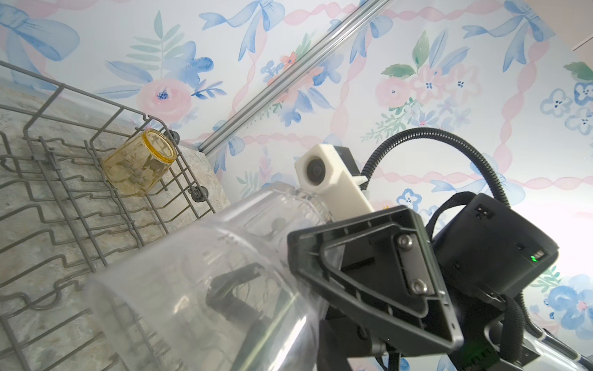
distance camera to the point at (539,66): 24 inches.
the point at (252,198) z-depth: 4 inches.
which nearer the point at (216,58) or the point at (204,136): The point at (216,58).
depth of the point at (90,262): 11 inches.
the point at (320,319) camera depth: 4 inches.
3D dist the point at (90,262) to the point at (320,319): 13 inches.
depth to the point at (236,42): 22 inches.
